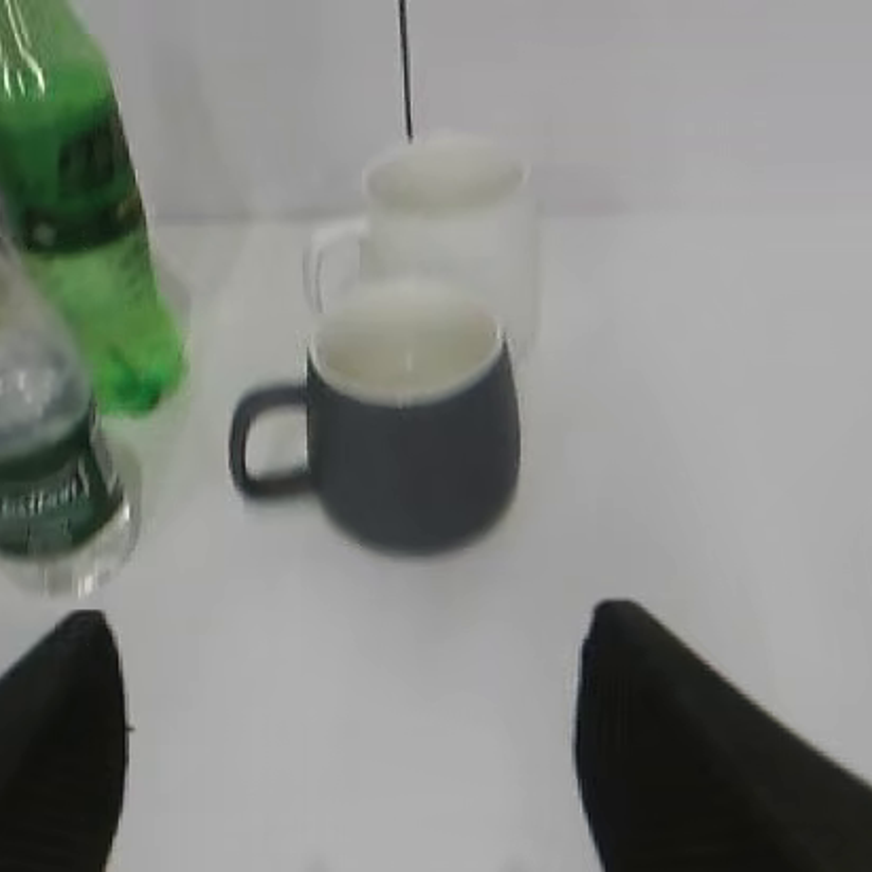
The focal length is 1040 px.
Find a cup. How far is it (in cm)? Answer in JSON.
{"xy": [409, 403], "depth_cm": 36.9}
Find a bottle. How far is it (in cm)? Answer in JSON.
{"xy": [43, 106], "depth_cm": 41.5}
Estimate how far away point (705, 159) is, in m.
0.576
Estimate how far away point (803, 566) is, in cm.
39.6
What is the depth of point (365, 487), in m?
0.399
